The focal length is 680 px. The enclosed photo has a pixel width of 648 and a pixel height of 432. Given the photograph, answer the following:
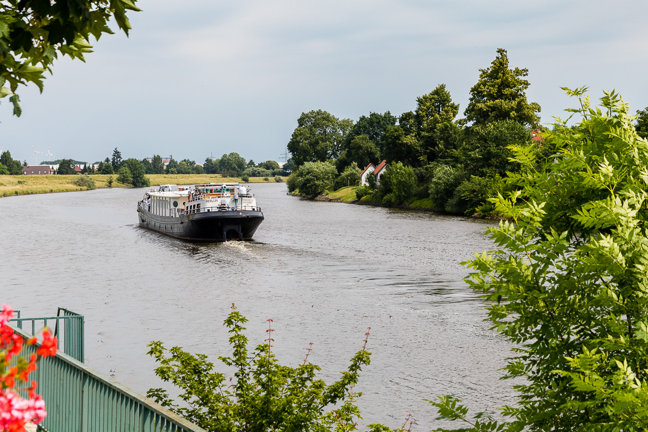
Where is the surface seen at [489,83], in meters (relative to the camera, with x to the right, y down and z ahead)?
(18.98, -15.17, 76.94)

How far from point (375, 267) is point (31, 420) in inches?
1222

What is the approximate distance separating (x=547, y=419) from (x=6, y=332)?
19.4ft

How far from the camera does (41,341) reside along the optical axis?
2.86m

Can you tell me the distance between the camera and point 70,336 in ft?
36.9

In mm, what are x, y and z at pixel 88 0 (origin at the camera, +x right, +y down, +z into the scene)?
(-1720, -1581, 4995)

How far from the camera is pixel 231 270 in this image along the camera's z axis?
34.2m

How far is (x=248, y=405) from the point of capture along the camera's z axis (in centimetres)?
878

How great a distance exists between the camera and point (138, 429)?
623cm

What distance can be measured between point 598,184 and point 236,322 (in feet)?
18.5

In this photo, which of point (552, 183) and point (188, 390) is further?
point (188, 390)

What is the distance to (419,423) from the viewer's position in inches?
533

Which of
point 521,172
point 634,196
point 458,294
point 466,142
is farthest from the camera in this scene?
point 466,142

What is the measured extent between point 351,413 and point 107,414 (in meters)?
3.45

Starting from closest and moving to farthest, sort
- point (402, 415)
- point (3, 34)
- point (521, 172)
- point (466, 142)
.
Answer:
point (3, 34)
point (521, 172)
point (402, 415)
point (466, 142)

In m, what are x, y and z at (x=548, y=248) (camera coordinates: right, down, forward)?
(2.34, 0.34, 7.01)

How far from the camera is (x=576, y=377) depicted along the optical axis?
19.9 feet

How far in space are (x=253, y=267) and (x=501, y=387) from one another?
2112cm

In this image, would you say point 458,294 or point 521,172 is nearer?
point 521,172

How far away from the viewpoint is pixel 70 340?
11443 mm

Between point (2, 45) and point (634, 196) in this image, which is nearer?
point (2, 45)

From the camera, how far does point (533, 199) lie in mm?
7441

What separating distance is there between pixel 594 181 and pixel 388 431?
13.4 ft
